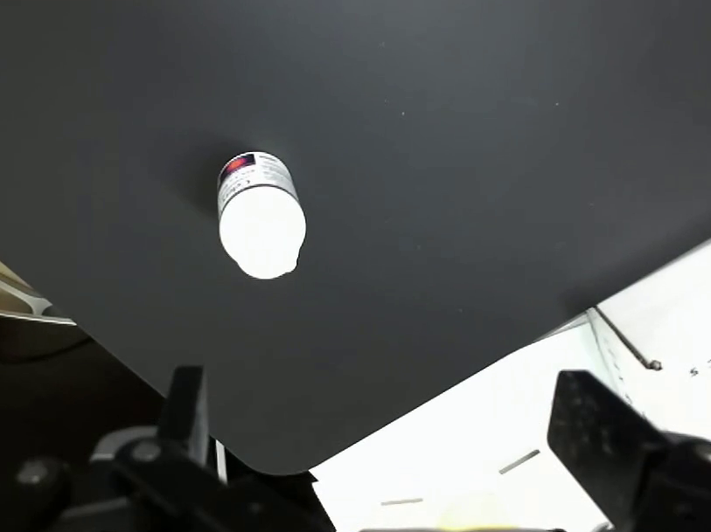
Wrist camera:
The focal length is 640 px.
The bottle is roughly 5 centimeters across.
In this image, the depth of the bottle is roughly 40 centimeters.
